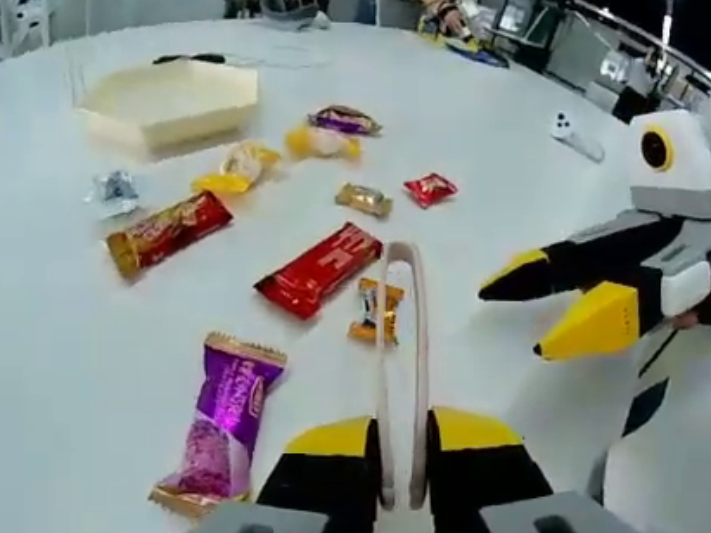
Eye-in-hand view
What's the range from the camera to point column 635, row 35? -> Somewhere near 130 in.
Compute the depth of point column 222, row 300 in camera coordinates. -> Maybe 8 in.
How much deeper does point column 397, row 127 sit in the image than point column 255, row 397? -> 11 in farther.
